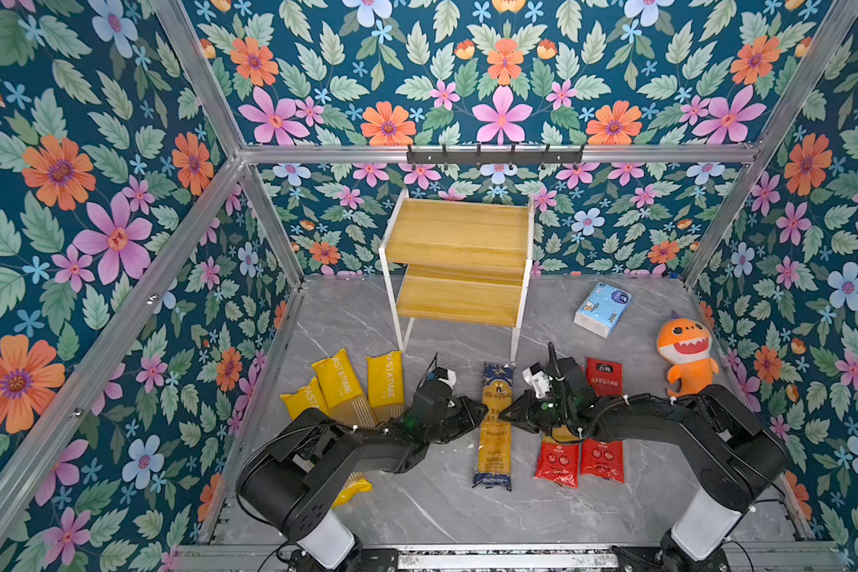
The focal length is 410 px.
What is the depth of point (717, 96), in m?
0.860
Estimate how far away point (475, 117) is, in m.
0.897
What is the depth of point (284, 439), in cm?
49.5
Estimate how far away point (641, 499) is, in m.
0.842
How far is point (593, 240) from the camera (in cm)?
116.6
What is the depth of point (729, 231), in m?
1.090
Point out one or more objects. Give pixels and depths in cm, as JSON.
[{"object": "aluminium base rail", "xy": [427, 571], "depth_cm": 76.9}, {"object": "blue tissue pack", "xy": [604, 307], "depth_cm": 108.8}, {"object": "black hook rail", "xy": [444, 157], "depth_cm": 93.4}]
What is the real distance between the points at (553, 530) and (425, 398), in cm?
37.9
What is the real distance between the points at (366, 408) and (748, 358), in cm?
94.1
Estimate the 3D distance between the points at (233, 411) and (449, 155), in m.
0.783
